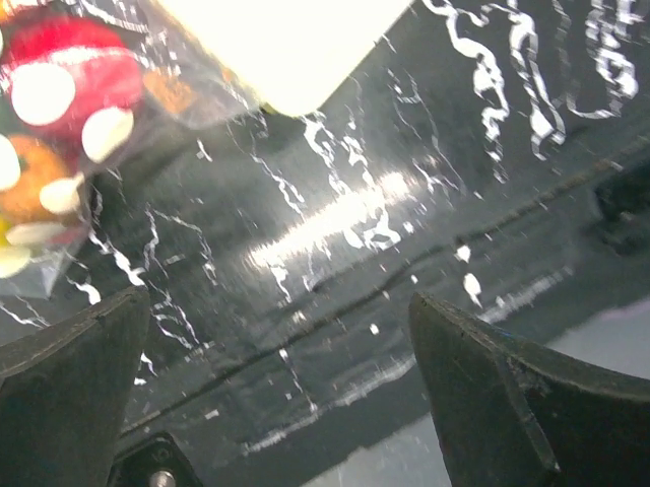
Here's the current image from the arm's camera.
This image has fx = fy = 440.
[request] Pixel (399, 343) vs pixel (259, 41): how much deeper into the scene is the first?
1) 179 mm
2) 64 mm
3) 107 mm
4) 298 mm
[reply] 3
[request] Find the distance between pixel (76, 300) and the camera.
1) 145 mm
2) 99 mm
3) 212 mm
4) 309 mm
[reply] 4
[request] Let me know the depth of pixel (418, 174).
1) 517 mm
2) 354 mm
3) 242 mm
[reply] 2
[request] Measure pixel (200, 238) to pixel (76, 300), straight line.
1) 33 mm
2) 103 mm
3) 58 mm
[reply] 2
